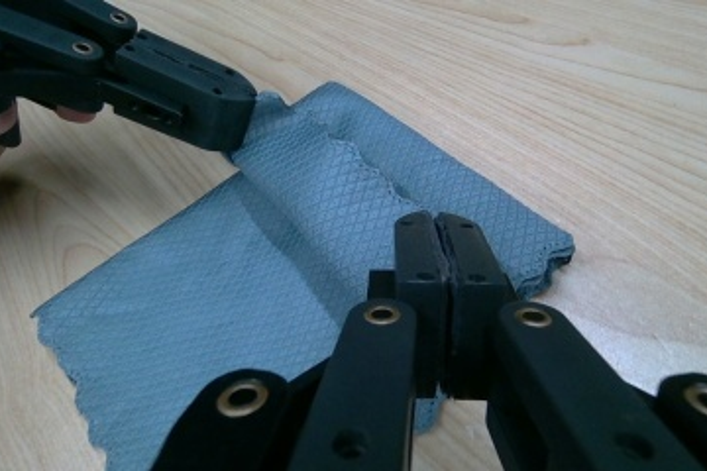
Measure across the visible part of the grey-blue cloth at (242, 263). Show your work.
Physical size: about 15.1 cm
Edges: (54, 349), (462, 164)
Size in the image = sqrt((462 - 54)^2 + (349 - 164)^2) = 448 px
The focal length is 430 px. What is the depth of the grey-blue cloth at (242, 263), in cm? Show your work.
Distance = focal length * physical size / size in the image = 430 * 15.1 / 448 = 14.5 cm
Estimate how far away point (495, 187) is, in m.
0.12
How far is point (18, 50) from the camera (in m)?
0.12
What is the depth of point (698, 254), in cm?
13.2
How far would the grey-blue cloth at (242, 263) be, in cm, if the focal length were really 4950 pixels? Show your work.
Distance = focal length * physical size / size in the image = 4950 * 15.1 / 448 = 166.8 cm
